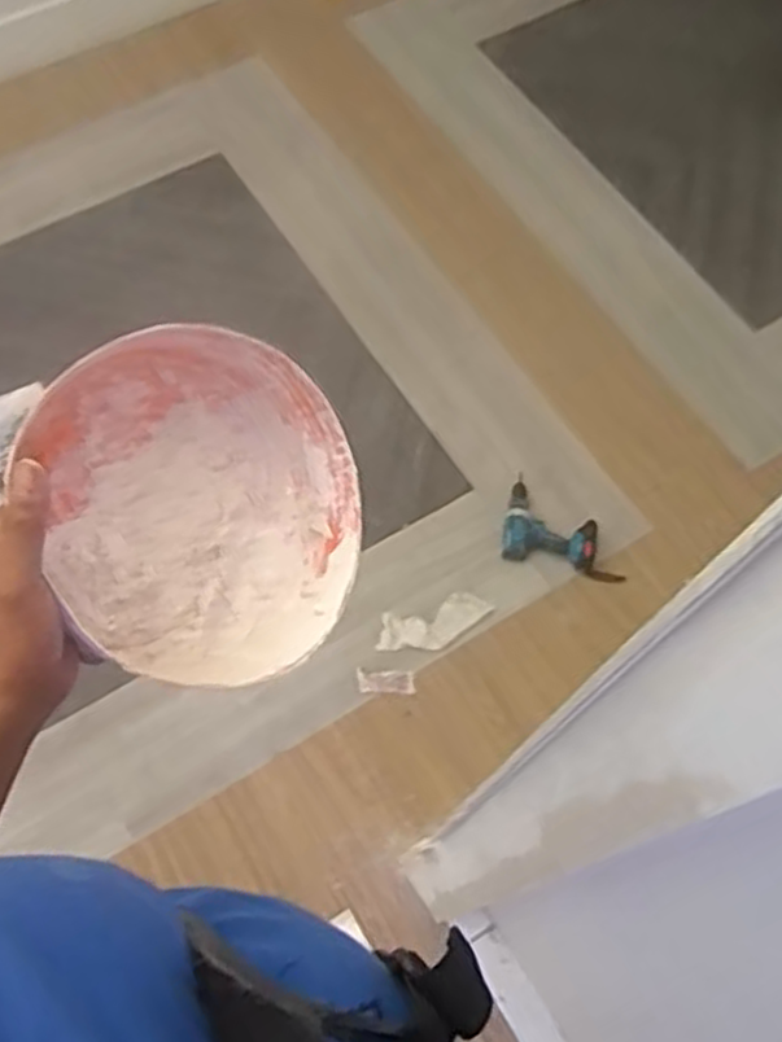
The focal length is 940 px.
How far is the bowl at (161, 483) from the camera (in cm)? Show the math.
Endpoints: (182, 323), (182, 685)
Real size ≈ 22.3 cm
Size in pixels = 685 - 323 = 362 px
Depth = focal length · real size / size in pixels = 940 · 22.3 / 362 = 57.9 cm
